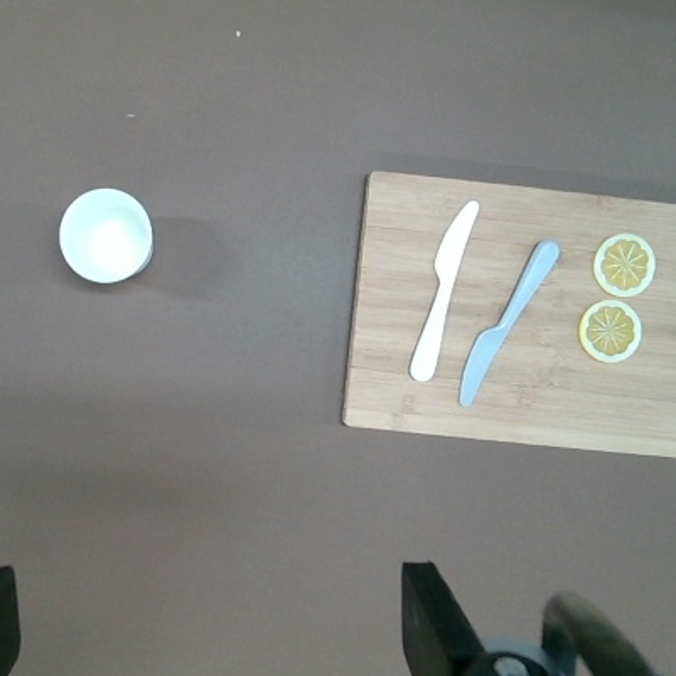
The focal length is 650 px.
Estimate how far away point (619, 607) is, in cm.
62.4
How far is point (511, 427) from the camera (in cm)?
61.3
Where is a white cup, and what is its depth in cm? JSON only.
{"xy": [107, 236], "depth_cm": 58.0}
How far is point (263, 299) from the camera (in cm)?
61.6
